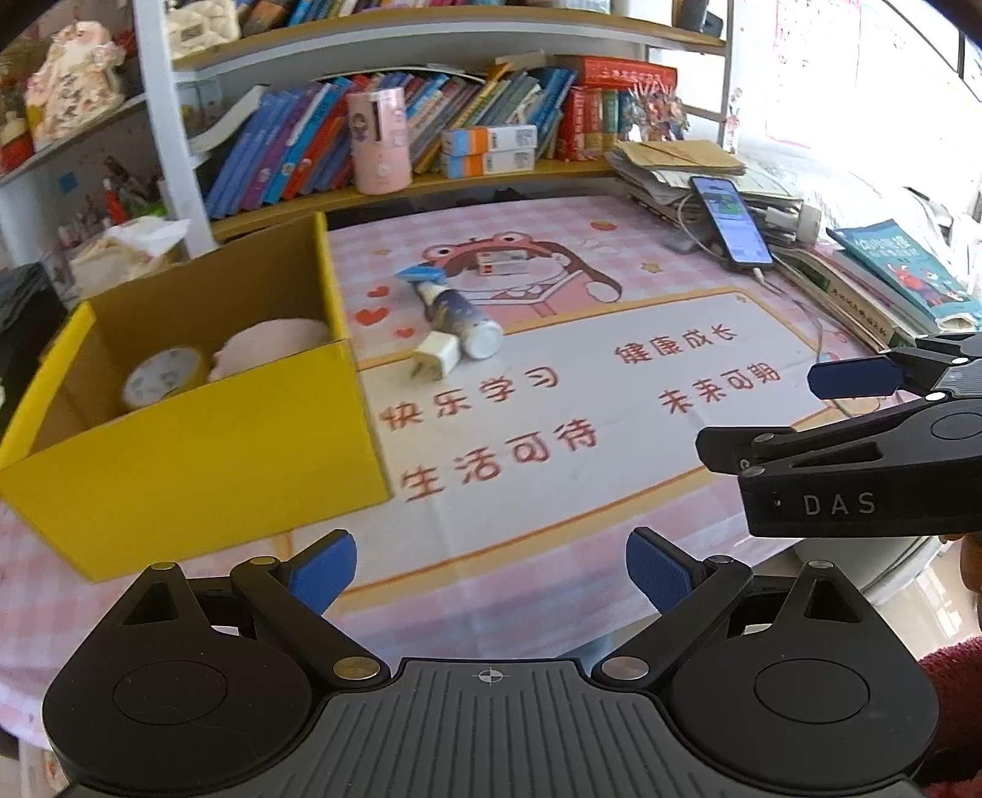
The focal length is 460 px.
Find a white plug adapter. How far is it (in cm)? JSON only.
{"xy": [437, 356], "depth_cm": 33.8}
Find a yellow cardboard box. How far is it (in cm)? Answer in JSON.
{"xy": [202, 442], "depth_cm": 19.0}
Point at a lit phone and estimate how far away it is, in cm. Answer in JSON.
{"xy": [731, 221], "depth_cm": 50.6}
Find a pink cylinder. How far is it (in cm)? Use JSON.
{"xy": [379, 140], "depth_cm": 54.4}
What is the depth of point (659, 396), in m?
0.338
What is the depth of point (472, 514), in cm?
26.9
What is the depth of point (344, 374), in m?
0.202
